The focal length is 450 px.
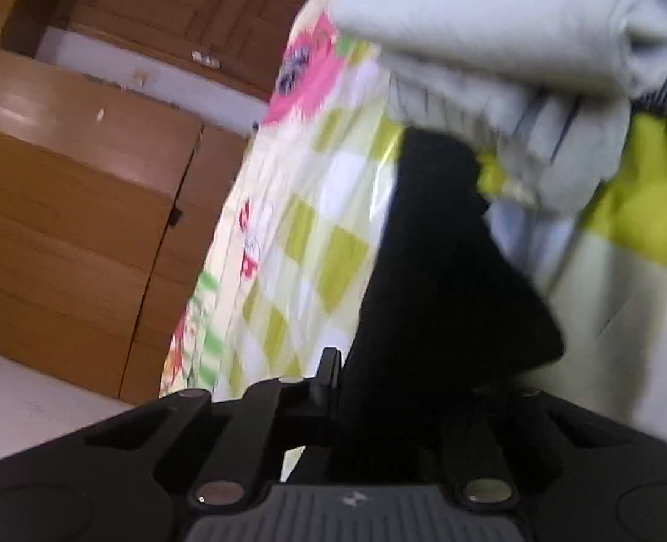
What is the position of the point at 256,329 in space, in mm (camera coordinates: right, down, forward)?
(-87, 67, 513)

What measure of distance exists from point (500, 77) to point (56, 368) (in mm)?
2812

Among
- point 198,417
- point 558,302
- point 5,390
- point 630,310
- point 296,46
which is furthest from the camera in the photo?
point 5,390

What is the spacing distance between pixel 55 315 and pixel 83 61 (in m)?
1.580

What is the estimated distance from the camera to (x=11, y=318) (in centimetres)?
215.2

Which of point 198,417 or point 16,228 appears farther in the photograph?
point 16,228

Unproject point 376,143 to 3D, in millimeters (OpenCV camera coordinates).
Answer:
(32, -96, 336)

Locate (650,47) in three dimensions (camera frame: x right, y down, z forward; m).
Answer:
(0.074, -0.052, 0.079)

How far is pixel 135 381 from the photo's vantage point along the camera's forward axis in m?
2.423

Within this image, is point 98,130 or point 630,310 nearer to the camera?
point 630,310

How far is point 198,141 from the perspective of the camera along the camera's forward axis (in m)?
2.194

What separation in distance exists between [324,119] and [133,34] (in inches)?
101.93

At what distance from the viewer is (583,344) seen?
12.3 cm

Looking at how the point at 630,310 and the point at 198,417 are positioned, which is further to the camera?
the point at 630,310

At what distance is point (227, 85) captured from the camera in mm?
2639

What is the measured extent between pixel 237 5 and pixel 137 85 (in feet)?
2.665

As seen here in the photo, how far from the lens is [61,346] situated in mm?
2268

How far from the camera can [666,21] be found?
7.4cm

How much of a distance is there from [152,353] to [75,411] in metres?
0.572

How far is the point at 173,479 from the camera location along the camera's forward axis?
0.219 feet

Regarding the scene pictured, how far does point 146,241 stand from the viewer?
2.240 m

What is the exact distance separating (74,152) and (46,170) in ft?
0.635

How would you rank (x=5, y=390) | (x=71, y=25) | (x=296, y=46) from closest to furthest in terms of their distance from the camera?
(x=296, y=46), (x=5, y=390), (x=71, y=25)
